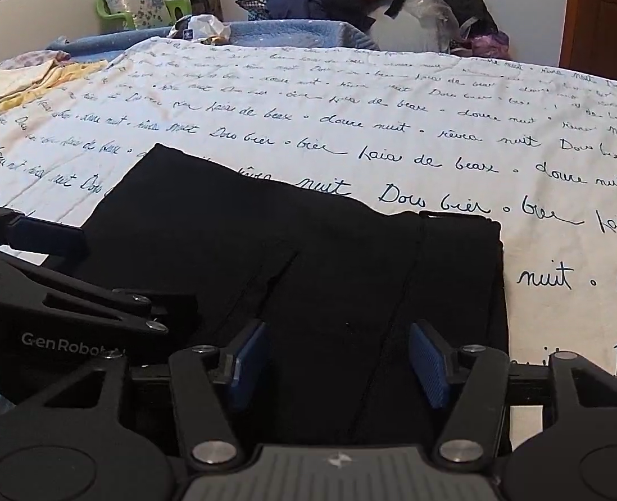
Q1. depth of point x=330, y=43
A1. 99.0 cm

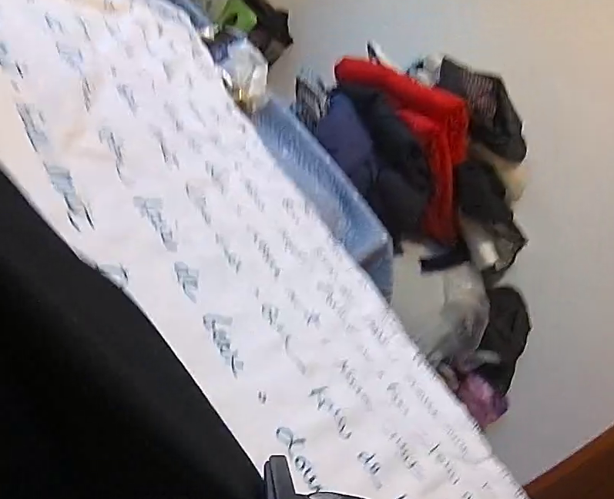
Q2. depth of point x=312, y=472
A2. 30.2 cm

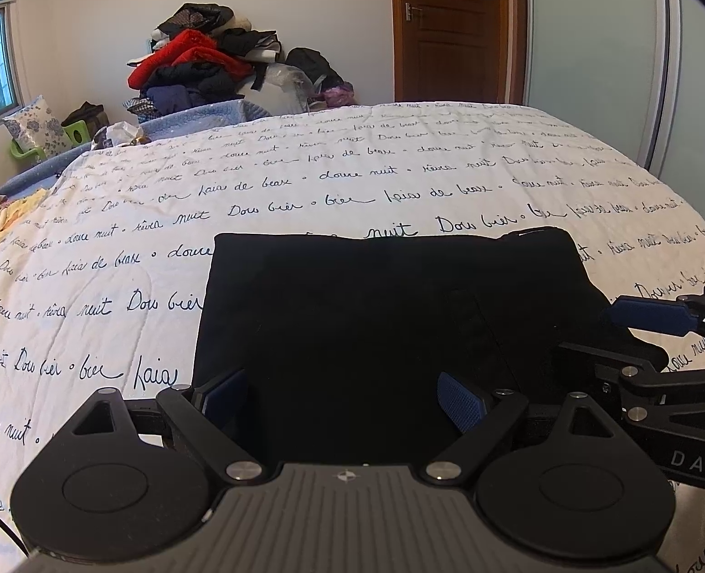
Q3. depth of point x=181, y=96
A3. 142.0 cm

